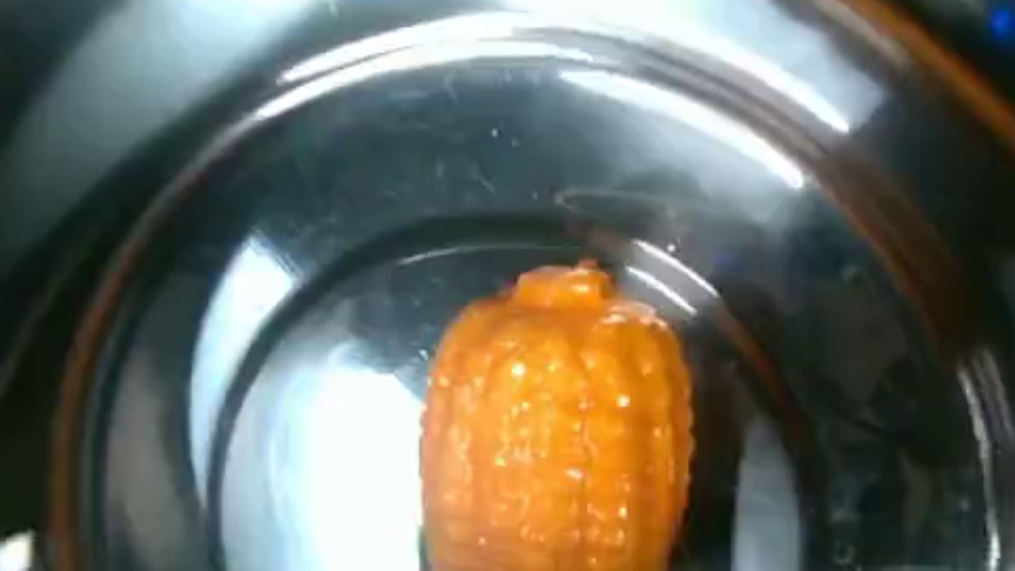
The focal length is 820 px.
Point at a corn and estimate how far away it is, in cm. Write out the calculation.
Location: (554, 489)
Edge pixels: (428, 553), (670, 553)
Span in the image = 670 - 428 = 242 px
Real span ≈ 3.8 cm
Distance from the camera = focal length * real span / span in the image = 820 * 3.8 / 242 = 12.9 cm
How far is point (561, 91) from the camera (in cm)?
16.8
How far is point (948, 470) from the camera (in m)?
0.164
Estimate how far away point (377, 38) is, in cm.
16.3
